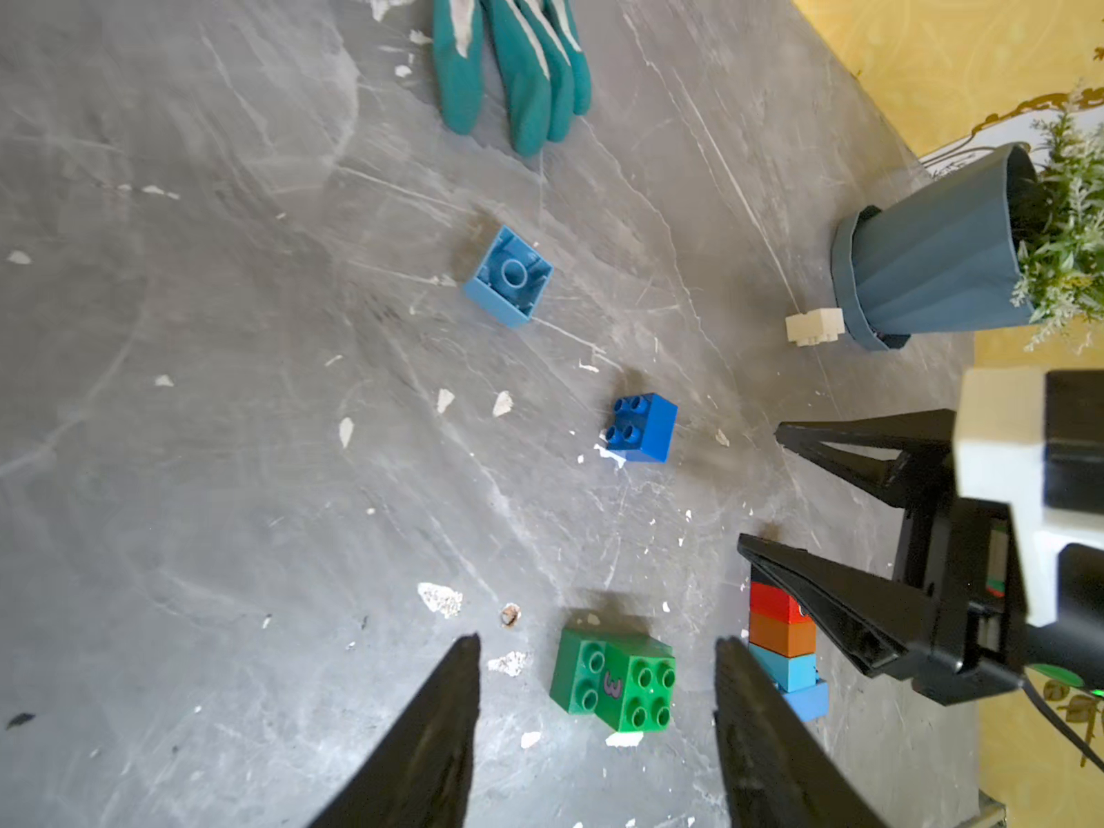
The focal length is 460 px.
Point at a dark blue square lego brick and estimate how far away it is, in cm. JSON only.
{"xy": [639, 435], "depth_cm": 24.8}
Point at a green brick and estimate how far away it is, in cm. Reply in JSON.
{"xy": [575, 685], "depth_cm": 22.4}
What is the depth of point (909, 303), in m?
0.40
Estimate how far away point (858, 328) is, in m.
0.43
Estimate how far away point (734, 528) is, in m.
0.33
